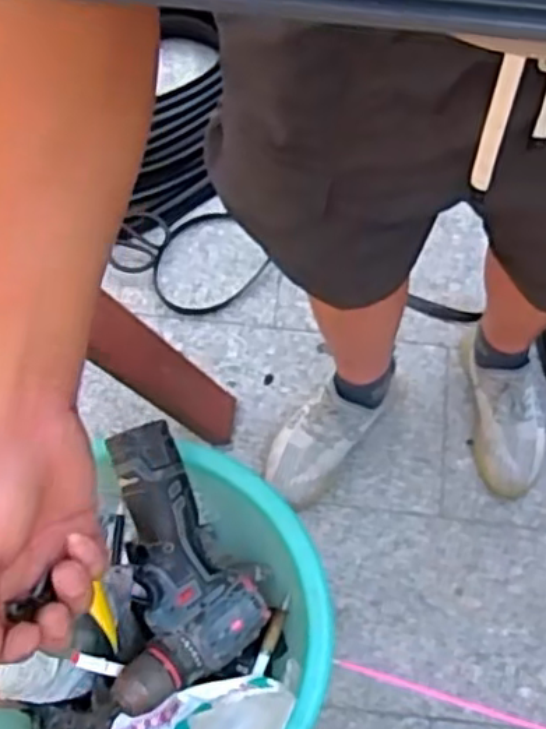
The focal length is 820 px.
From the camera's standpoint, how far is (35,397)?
423mm

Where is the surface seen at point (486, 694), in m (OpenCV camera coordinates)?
(0.307, 0.475, 1.135)

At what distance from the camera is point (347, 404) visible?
3.901ft

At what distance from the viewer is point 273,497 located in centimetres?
67.6

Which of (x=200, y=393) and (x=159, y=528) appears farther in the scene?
(x=200, y=393)

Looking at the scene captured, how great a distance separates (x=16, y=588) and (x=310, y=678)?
0.28 meters

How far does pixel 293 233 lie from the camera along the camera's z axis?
2.584ft

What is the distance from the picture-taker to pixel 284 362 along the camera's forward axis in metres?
1.34

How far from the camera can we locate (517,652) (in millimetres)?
1159

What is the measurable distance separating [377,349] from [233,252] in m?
0.44

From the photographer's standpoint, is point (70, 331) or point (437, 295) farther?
point (437, 295)

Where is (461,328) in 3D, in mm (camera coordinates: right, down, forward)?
(312, -57, 1357)

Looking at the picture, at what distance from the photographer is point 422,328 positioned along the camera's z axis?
4.493ft

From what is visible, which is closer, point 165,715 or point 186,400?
point 165,715

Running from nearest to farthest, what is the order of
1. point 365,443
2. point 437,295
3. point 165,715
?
point 165,715 → point 365,443 → point 437,295

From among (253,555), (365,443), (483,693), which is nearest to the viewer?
(253,555)

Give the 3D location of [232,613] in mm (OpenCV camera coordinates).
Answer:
(-32, 200, 643)

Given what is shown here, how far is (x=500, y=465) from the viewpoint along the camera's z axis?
1.24 metres

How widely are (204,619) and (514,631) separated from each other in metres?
0.70

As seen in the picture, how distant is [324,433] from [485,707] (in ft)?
1.50

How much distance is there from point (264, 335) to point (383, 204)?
25.29 inches

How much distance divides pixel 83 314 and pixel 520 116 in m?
0.34

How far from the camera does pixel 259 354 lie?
1354 mm
